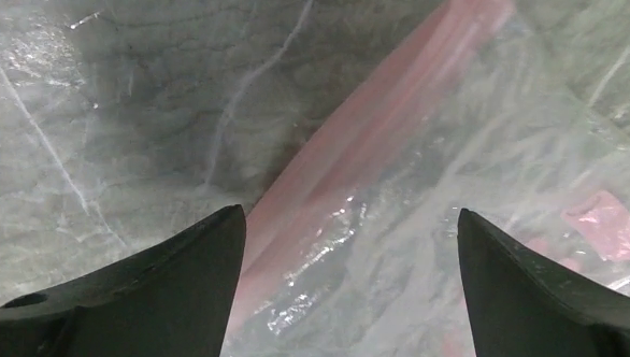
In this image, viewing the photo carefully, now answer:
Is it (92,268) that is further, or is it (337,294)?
(337,294)

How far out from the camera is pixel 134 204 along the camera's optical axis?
0.501ft

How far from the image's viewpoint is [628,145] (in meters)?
0.199

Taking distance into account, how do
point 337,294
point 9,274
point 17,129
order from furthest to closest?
1. point 337,294
2. point 9,274
3. point 17,129

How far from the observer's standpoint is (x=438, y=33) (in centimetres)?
13.4

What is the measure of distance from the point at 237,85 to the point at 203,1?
2.5cm

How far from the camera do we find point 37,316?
0.222 feet

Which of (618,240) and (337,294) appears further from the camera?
(618,240)

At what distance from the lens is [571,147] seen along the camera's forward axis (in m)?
0.189

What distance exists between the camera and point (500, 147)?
0.581 ft

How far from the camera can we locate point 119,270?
3.88 inches

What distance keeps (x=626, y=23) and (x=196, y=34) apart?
14.2 cm

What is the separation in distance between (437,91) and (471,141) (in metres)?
0.032

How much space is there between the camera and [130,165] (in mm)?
142

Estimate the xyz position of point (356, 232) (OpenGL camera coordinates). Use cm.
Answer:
(1.7, -2.2, -18.8)

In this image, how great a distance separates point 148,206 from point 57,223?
0.085 ft

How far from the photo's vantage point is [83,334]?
70 mm

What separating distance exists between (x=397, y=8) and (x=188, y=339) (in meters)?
0.099

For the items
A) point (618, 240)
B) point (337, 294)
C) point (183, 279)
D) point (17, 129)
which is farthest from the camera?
point (618, 240)

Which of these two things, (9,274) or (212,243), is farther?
(9,274)

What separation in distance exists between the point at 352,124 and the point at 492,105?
0.174ft

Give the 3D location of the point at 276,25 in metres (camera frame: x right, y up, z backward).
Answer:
(-0.010, 0.040, -0.122)

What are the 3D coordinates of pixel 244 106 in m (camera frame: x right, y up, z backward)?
(-0.020, 0.021, -0.137)
